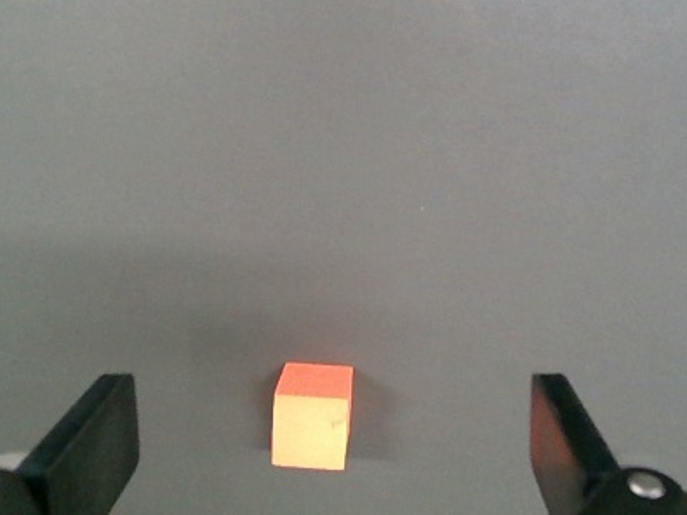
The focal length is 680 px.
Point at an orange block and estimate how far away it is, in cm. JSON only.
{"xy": [312, 418], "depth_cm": 54.3}
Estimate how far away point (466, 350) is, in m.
0.591
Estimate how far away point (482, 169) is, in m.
0.573
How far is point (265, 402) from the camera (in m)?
0.604
